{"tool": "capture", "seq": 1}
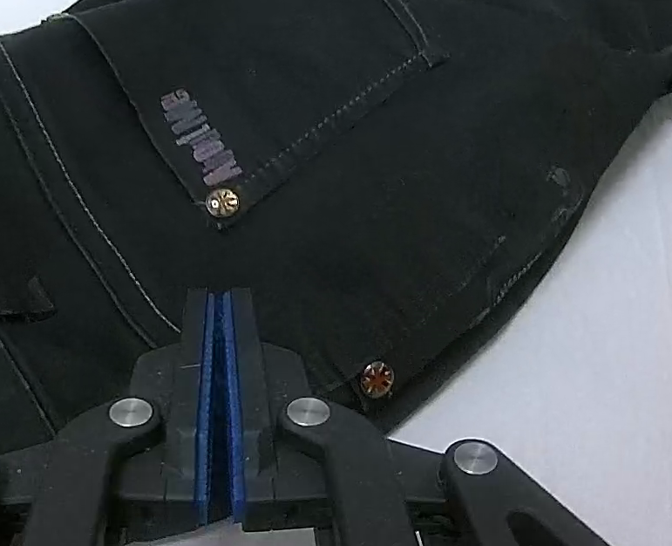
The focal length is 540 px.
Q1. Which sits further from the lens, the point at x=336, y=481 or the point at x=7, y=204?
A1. The point at x=7, y=204

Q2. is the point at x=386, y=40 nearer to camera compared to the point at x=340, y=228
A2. No

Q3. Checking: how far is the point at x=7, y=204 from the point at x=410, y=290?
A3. Roughly 13.3 centimetres

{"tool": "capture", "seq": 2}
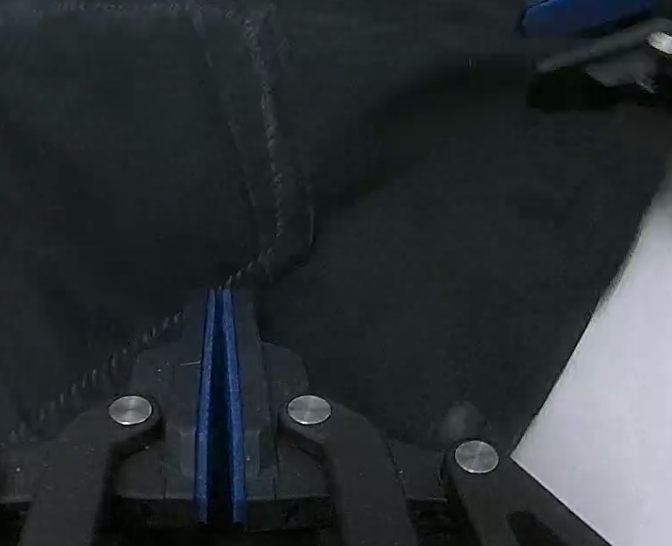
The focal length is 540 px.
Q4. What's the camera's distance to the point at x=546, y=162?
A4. Roughly 15.6 centimetres

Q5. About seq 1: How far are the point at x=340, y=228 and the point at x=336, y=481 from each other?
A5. Roughly 11.4 centimetres

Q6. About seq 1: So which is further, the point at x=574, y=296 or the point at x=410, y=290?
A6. The point at x=574, y=296

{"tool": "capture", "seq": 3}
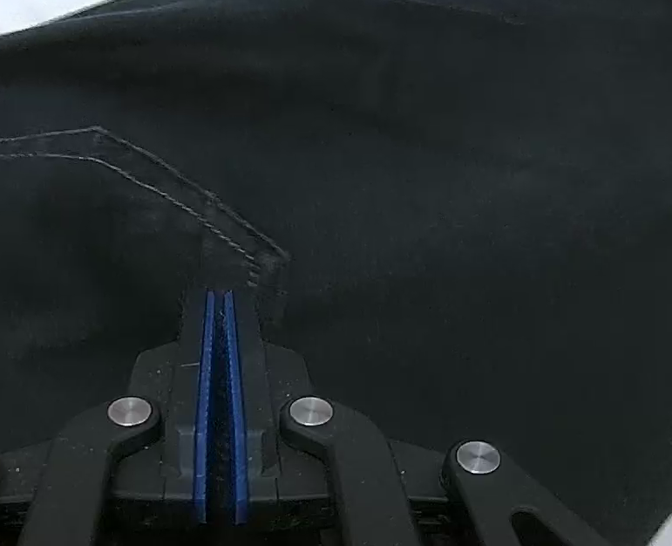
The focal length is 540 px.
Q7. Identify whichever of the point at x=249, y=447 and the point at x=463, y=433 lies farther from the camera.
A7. The point at x=463, y=433

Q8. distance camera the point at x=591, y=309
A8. Roughly 15.9 centimetres

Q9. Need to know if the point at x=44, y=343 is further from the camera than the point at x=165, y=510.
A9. Yes

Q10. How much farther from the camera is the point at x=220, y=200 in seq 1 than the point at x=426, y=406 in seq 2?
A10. 3.9 centimetres

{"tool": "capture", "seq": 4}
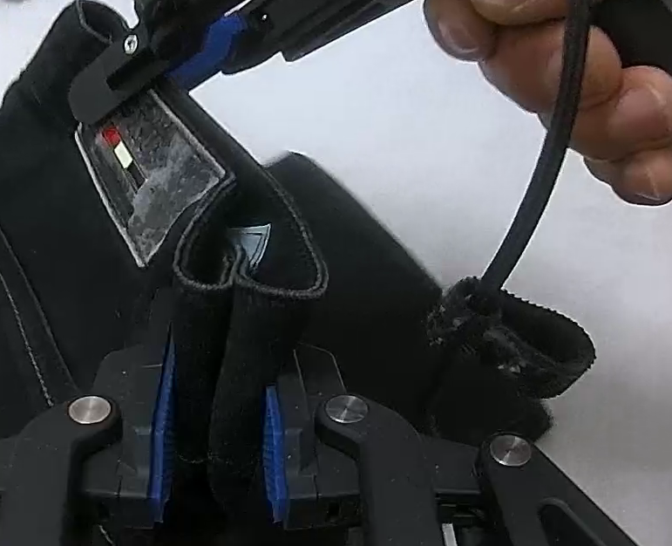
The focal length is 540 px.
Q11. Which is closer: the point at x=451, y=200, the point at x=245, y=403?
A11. The point at x=245, y=403

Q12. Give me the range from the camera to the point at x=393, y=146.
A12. Roughly 38.4 centimetres

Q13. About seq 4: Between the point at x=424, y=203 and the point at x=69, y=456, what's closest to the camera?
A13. The point at x=69, y=456

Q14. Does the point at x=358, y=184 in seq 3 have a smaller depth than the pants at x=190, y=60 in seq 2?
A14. No

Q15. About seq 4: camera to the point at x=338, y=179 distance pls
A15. Roughly 35.8 centimetres

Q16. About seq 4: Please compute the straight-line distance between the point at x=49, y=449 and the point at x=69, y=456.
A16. Roughly 0.3 centimetres

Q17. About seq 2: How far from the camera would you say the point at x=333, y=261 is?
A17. Roughly 14.1 centimetres

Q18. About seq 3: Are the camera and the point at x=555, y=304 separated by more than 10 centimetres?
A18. Yes

